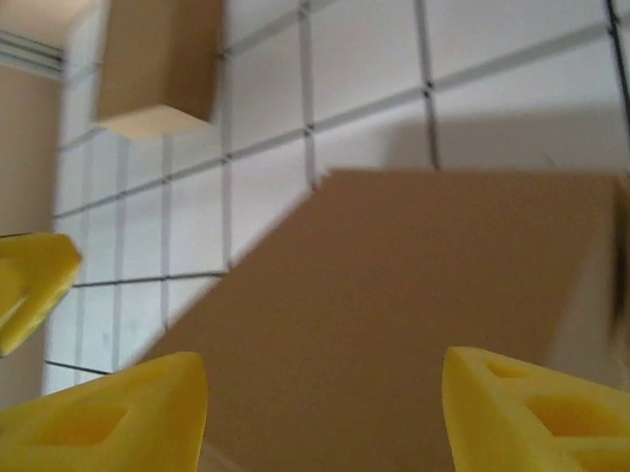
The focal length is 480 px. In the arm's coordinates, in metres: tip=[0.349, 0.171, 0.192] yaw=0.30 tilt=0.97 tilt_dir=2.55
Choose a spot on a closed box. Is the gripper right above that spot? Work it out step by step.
Closed box: pixel (160, 37)
Spot straight below the gripper: (581, 336)
Gap right in the picture ≈ -0.289 m
Gap up in the picture ≈ 0.255 m
Picture right, in the arm's axes = (cos(yaw), sin(yaw)) = (cos(0.30), sin(0.30)) = (0.955, 0.296)
Picture up, in the arm's axes = (-sin(yaw), cos(yaw)) = (-0.296, 0.955)
Move = gap right × picture right + gap up × picture up = -0.289 × (0.955, 0.296) + 0.255 × (-0.296, 0.955) = (-0.351, 0.158) m
Goal = tip + move = (0.349, 0.171) + (-0.351, 0.158) = (-0.002, 0.329) m
Length of the move = √((-0.351)² + 0.158²) = 0.385 m
Lined up (within 0.02 m)? 0.385 ≥ 0.02, so no
